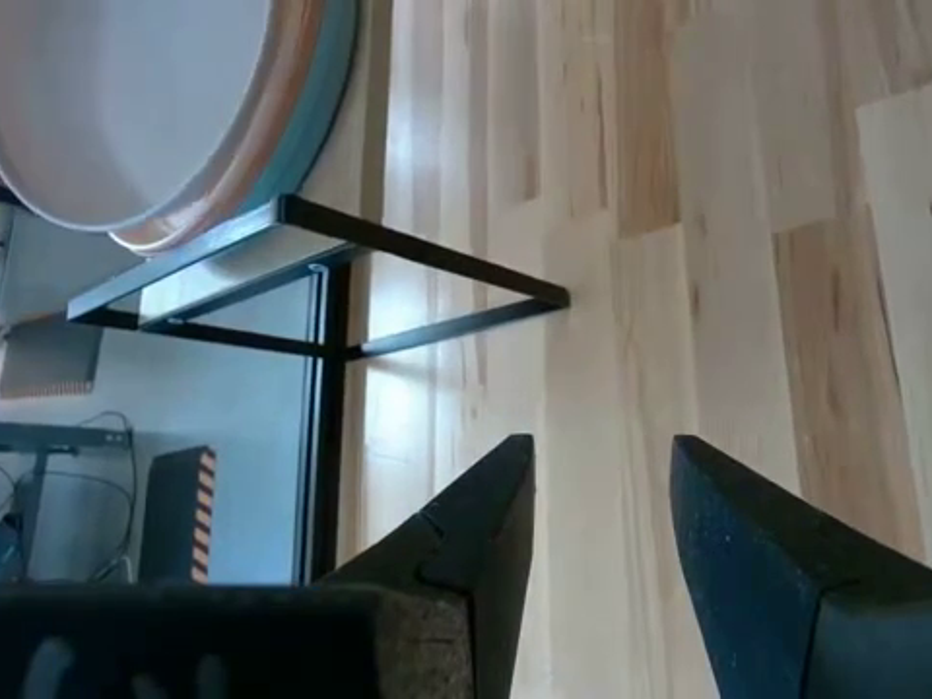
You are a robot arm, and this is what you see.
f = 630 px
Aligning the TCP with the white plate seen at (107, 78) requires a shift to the left.
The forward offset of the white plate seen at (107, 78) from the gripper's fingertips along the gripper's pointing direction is 25.2 cm.
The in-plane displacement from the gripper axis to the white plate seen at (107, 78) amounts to 24.1 cm to the left and 8.0 cm up.
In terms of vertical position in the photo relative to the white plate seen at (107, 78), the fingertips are further down.
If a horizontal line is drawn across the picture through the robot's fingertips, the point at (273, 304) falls above it.
